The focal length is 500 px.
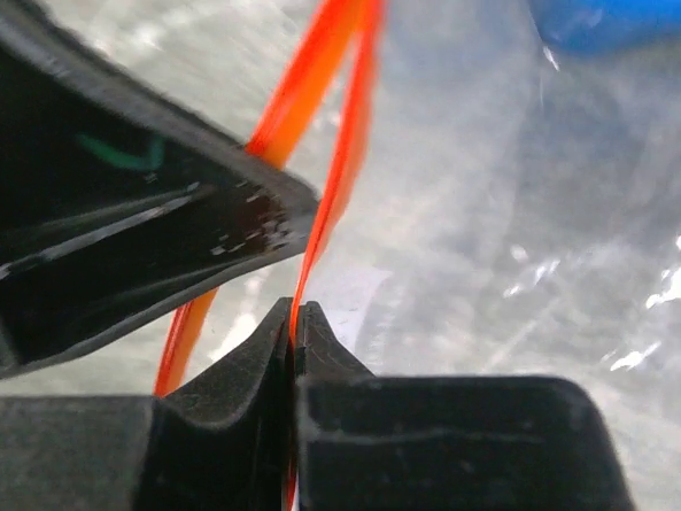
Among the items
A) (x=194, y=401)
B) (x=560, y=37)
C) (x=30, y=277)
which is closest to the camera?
(x=194, y=401)

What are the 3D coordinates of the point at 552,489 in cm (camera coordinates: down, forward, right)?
(1.4, 3.0, 1.3)

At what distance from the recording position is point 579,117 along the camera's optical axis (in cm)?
24.0

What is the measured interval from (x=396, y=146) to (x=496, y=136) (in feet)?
0.159

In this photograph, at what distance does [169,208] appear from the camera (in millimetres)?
107

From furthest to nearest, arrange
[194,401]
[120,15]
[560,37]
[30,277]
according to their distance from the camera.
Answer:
[120,15], [560,37], [30,277], [194,401]

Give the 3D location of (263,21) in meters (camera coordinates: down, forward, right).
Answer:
(-0.126, 0.264, -0.042)

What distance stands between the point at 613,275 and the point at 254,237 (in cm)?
19.0

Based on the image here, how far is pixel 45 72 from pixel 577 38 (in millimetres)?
215

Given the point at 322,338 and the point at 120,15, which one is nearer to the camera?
the point at 322,338

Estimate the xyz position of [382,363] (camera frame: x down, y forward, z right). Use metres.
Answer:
(0.055, 0.256, 0.021)

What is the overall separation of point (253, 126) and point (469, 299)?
14.4cm

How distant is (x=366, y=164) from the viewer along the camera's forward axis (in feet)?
0.841

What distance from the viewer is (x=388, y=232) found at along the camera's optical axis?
0.836ft

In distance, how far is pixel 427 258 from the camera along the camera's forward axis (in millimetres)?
252

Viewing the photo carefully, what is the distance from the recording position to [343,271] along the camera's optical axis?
25.8 cm

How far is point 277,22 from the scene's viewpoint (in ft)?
0.864

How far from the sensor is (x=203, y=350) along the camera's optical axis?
0.271m

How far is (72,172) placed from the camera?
3.68 inches

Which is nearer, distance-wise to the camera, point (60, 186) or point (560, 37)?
point (60, 186)

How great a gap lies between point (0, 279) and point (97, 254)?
0.018m

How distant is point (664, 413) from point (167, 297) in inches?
9.21

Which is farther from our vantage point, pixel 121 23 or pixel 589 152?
pixel 121 23
